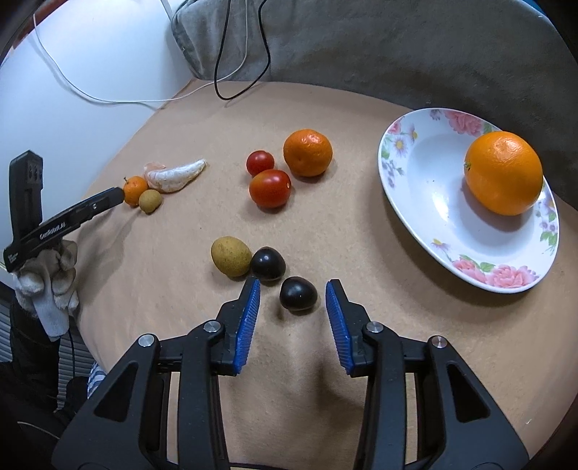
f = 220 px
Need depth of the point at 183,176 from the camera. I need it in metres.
around 0.216 m

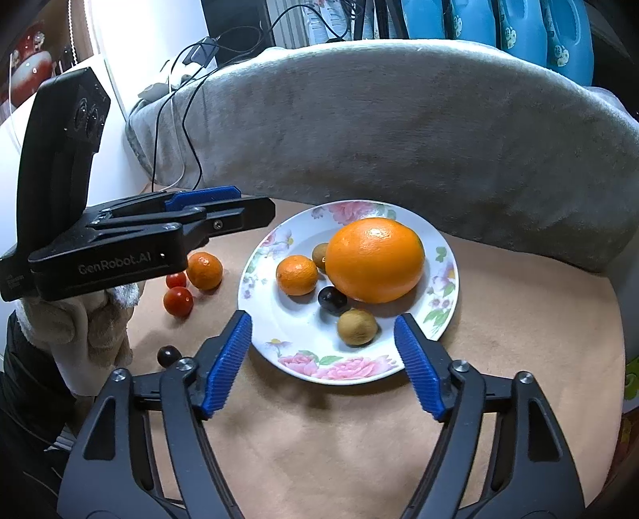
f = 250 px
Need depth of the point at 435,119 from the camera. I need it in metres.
around 0.166 m

